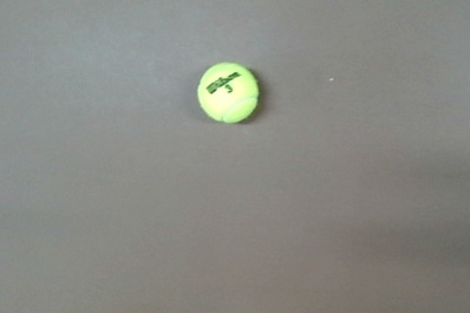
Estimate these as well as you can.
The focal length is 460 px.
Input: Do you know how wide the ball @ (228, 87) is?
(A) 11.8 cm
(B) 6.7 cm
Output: (B) 6.7 cm
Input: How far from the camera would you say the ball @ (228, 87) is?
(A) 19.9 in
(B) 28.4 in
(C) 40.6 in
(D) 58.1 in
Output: (A) 19.9 in
